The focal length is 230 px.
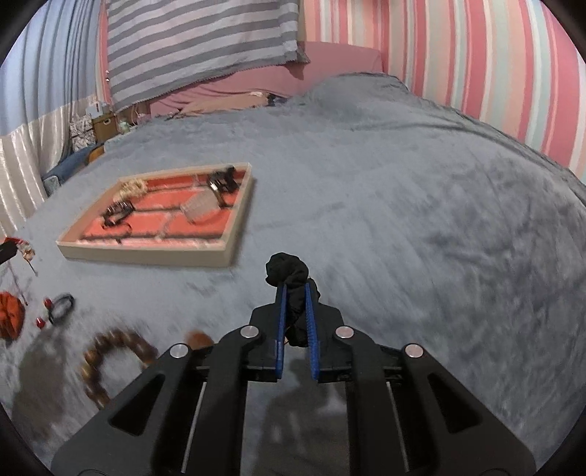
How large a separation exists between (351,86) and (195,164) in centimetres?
118.3

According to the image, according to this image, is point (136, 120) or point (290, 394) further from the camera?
point (136, 120)

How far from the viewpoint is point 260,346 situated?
0.229 ft

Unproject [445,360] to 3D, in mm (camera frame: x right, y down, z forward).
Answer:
(135, 114, 144)

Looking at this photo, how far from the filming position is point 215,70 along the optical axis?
4.458 feet

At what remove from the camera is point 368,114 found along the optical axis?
0.65 meters

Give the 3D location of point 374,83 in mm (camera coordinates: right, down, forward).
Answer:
(540, -997, 1202)

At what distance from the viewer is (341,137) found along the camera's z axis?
62.3 centimetres

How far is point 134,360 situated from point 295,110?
4.314ft

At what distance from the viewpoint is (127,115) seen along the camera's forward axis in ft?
4.90

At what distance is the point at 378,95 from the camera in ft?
3.60

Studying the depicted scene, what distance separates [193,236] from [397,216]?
11.07 inches

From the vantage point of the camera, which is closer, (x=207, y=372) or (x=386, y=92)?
(x=207, y=372)

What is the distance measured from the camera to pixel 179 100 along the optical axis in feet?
4.80

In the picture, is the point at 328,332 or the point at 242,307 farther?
the point at 242,307

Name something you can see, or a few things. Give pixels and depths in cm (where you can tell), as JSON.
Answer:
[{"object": "tray", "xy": [146, 252], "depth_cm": 22.6}, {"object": "black scrunchie", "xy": [287, 272], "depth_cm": 11.7}, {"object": "wooden bead bracelet", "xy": [113, 357]}]

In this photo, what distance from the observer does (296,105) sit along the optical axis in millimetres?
1324

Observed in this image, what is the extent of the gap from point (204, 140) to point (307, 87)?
122.9 cm
